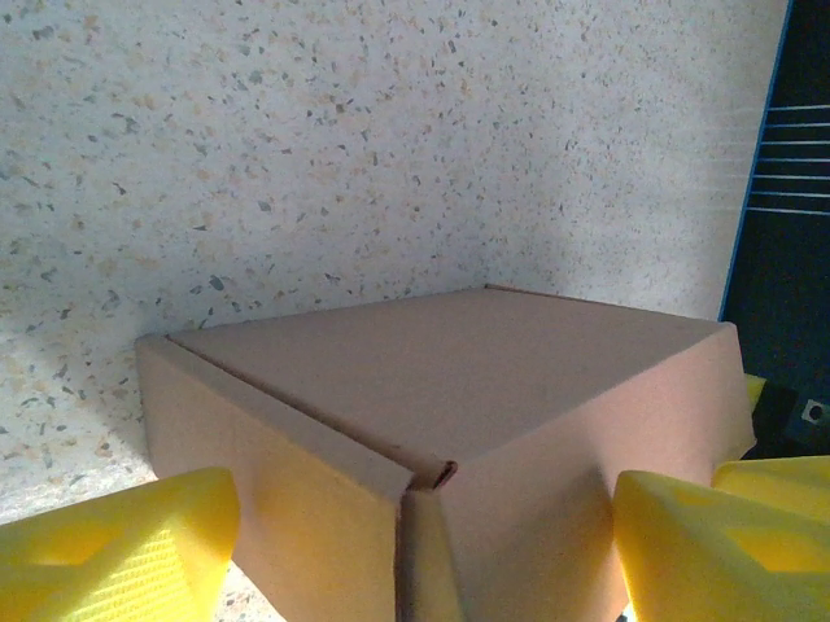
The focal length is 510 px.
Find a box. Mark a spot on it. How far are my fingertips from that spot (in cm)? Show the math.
Where the fingertips would meet: at (421, 495), depth ≈ 9.3 cm
Box: at (428, 450), depth ≈ 7.3 cm
Ahead = object depth - fingertip depth = 7.3 - 9.3 = -2.0 cm
Right of the fingertips ≈ 0.1 cm
Down from the fingertips ≈ -1.4 cm
Distance = √(ahead² + right² + down²) = √((-2.0)² + 0.1² + (-1.4)²) = 2.4 cm
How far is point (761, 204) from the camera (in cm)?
57.6
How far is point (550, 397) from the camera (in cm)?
9.3
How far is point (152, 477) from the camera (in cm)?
14.2
